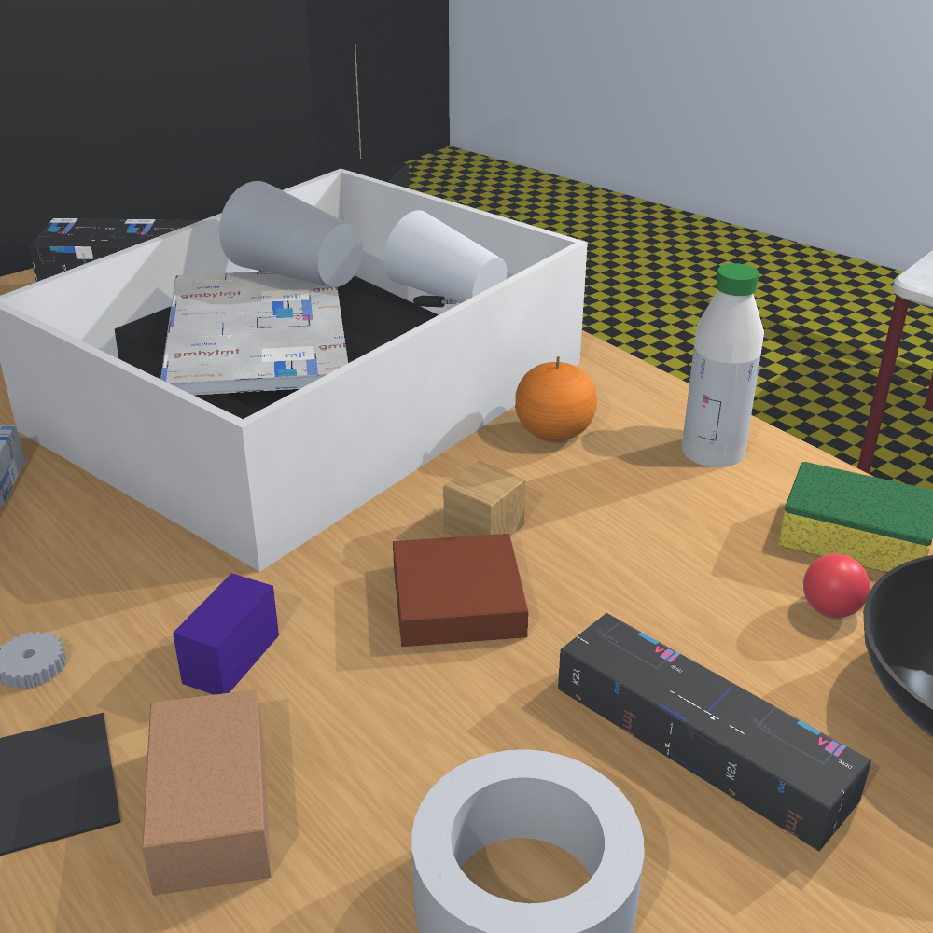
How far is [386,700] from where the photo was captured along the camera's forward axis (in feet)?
2.365

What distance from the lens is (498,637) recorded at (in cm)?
76.5

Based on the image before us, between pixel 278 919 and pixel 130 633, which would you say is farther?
pixel 130 633

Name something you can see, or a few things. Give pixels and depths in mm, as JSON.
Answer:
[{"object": "book", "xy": [251, 333], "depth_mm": 929}]

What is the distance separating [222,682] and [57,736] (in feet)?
0.328

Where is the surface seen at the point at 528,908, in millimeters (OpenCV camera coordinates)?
(29, 206, 542)

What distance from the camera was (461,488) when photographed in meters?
0.838

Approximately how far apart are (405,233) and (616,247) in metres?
2.726

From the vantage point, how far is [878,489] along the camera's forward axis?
84.8 cm

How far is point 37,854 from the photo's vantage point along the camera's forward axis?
0.625 m

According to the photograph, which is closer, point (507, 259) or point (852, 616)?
point (852, 616)

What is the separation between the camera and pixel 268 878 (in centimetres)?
61.2

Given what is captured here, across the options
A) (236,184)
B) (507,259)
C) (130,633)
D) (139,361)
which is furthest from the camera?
(236,184)

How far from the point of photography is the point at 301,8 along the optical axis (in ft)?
4.382

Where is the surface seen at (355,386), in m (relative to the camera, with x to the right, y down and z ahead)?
(-0.080, -0.057, 0.837)

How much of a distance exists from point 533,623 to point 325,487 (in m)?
0.187

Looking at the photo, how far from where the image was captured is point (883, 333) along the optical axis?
314.7 cm

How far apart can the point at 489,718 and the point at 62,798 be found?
0.249 m
